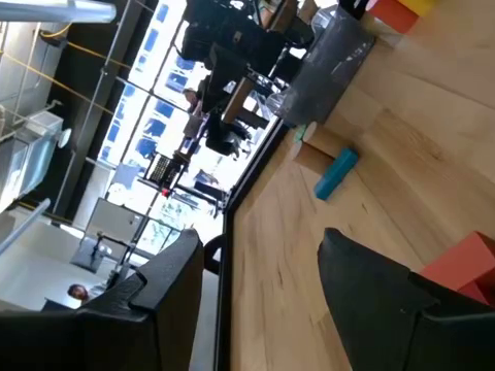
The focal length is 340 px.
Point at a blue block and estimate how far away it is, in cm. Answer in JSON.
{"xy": [343, 164], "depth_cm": 40.1}
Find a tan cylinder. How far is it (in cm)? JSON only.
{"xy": [309, 158], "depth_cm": 46.3}
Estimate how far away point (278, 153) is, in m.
0.778
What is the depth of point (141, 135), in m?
4.243
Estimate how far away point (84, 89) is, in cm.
419.7
